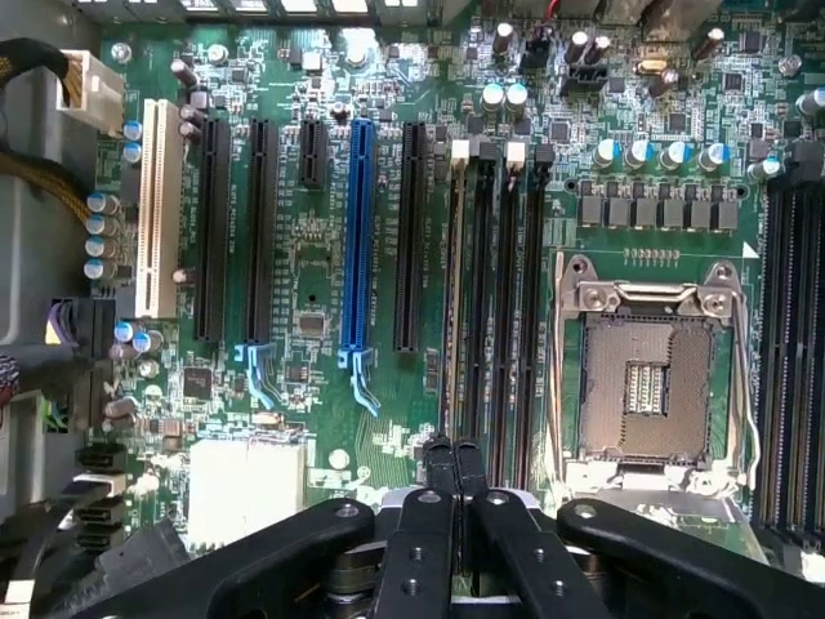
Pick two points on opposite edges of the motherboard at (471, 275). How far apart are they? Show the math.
Real span: about 27.2 cm
Endpoints: (86, 272), (763, 279)
Span in the image = sqrt((763 - 86)^2 + (279 - 272)^2) = 677 px
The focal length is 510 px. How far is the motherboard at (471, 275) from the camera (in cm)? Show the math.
Distance from the camera = focal length * real span / span in the image = 510 * 27.2 / 677 = 20.5 cm
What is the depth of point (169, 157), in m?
0.201
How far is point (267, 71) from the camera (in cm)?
21.0
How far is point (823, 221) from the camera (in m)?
0.195
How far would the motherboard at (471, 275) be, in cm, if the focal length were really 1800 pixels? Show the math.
Distance from the camera = focal length * real span / span in the image = 1800 * 27.2 / 677 = 72.3 cm
